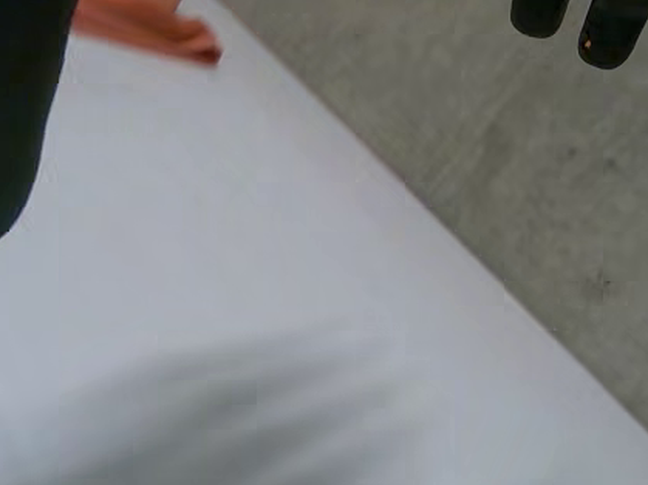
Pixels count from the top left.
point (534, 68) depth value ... 63.7 cm
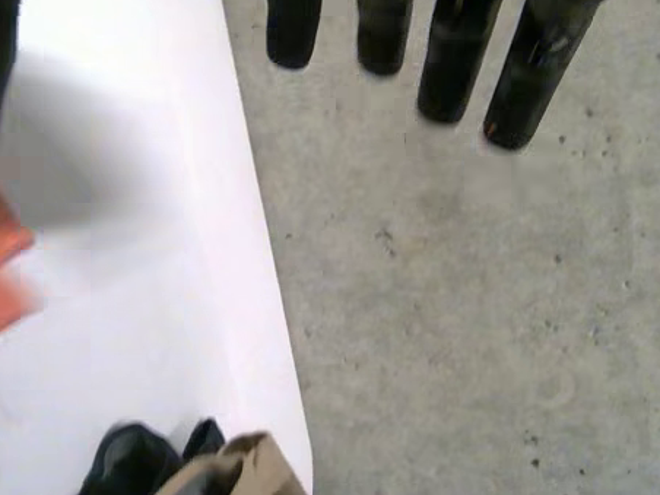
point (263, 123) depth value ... 52.9 cm
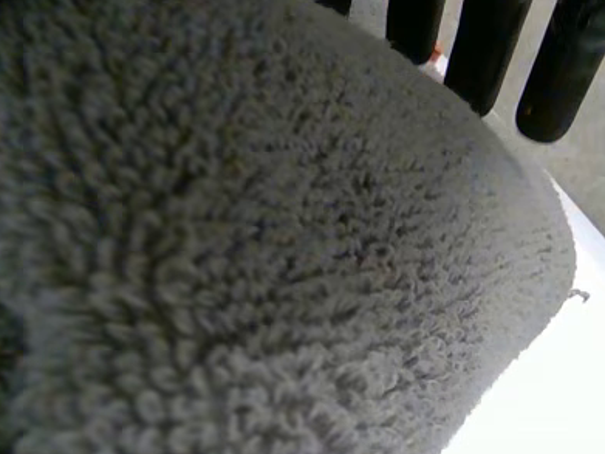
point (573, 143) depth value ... 65.3 cm
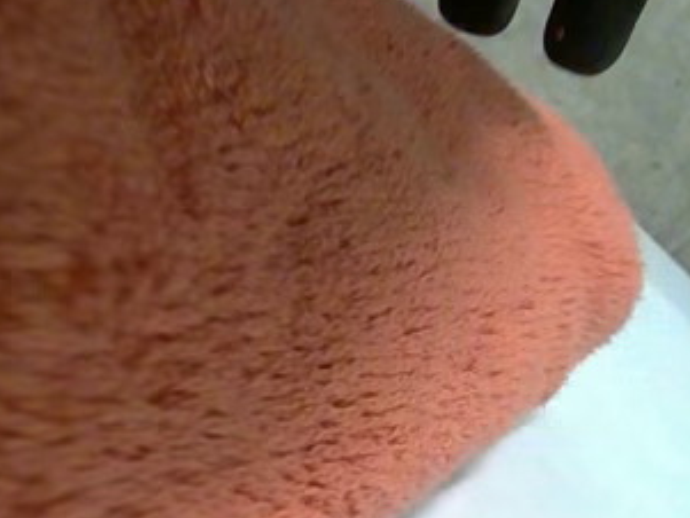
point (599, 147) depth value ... 68.9 cm
